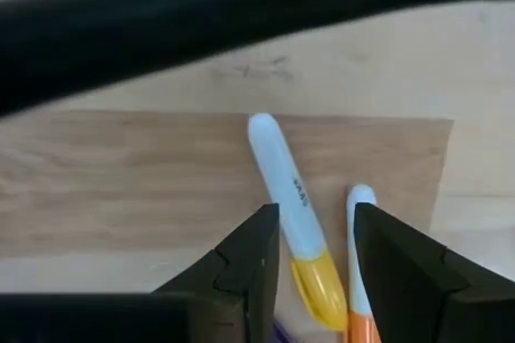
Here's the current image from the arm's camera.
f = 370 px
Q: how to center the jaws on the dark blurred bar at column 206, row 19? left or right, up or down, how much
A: left 3.3 cm and up 5.7 cm
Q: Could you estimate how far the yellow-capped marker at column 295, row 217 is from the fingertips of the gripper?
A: 1.2 cm
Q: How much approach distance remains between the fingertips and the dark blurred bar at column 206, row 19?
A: 1.3 cm
